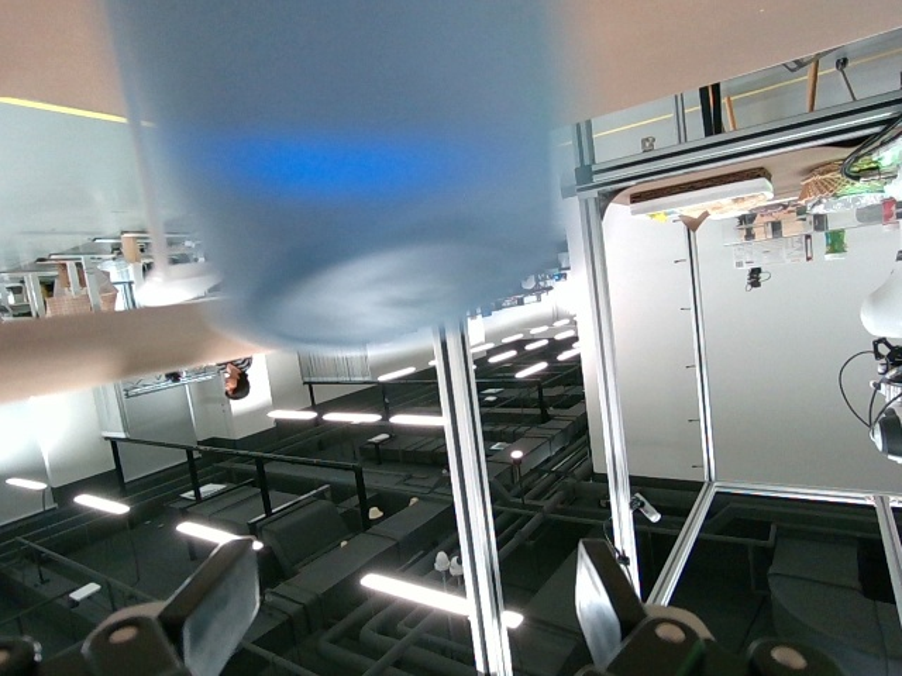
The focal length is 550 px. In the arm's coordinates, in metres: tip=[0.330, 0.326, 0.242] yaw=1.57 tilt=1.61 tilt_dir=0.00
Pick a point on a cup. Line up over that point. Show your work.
Cup: at (353, 169)
Spot straight below the gripper: (338, 31)
Error right in the picture ≈ 0.001 m
Error up in the picture ≈ 0.018 m, after correcting for the viewing angle (in raw pixels, the point is below the landing spot)
Picture right, in the arm's axes = (cos(yaw), sin(yaw)) = (cos(1.57), sin(1.57)) = (0.001, 1.000)
Picture up, in the arm's axes = (-sin(yaw), cos(yaw)) = (-1.000, 0.001)
Move = error right × picture right + error up × picture up = 0.001 × (0.001, 1.000) + 0.018 × (-1.000, 0.001) = (-0.018, 0.001) m
Target = tip + move = (0.330, 0.326) + (-0.018, 0.001) = (0.312, 0.327) m
Length of the move = √((-0.018)² + 0.001²) = 0.018 m
Lined up already (within 0.02 m)? 0.018 < 0.02, so yes
